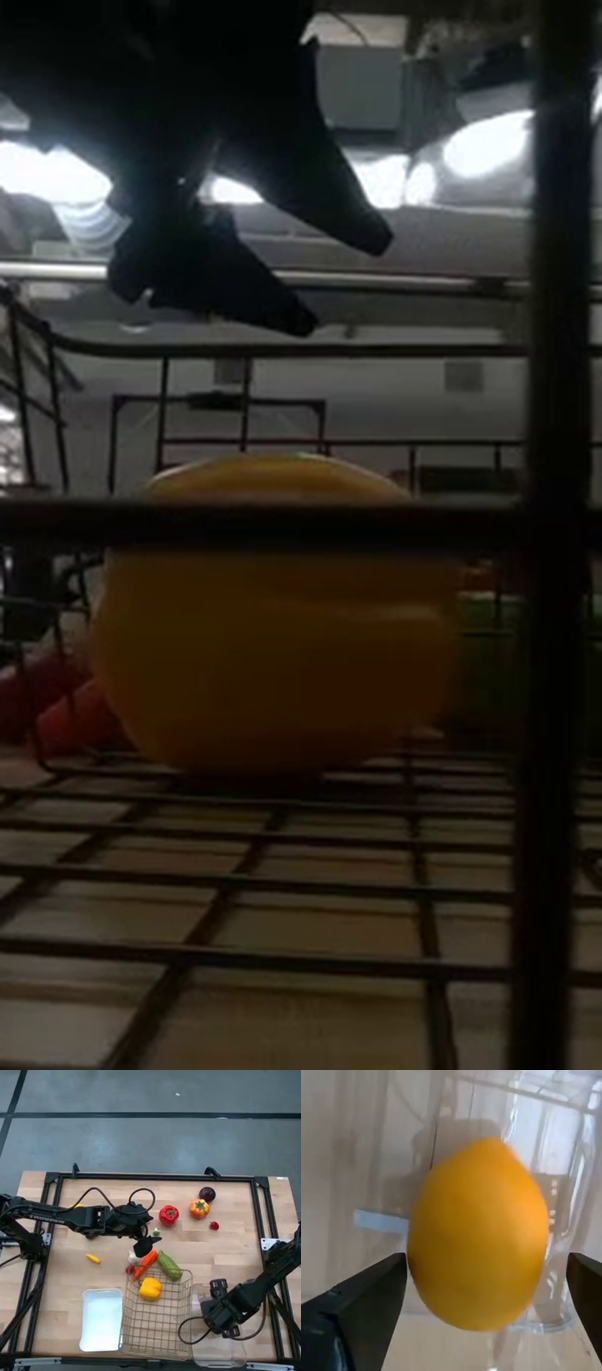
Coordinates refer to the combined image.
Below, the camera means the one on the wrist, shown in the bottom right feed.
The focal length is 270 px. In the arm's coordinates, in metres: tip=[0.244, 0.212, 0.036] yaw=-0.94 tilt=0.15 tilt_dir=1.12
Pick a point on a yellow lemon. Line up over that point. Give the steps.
Yellow lemon: pixel (478, 1233)
Going straight down, the gripper lands at: (489, 1266)
Gap right in the image ≈ -0.005 m
Gap up in the image ≈ 0.016 m
Image right, in the arm's axes = (cos(yaw), sin(yaw)) = (cos(-0.94), sin(-0.94)) = (0.590, -0.808)
Image up, in the arm's axes = (-sin(yaw), cos(yaw)) = (0.808, 0.590)
Move = gap right × image right + gap up × image up = -0.005 × (0.590, -0.808) + 0.016 × (0.808, 0.590) = (0.010, 0.013) m
New position = tip + move = (0.244, 0.212) + (0.010, 0.013) = (0.254, 0.225) m
Distance to move = √(0.010² + 0.013²) = 0.016 m
Lined up before the move (within 0.02 m)? 0.016 < 0.02, so yes
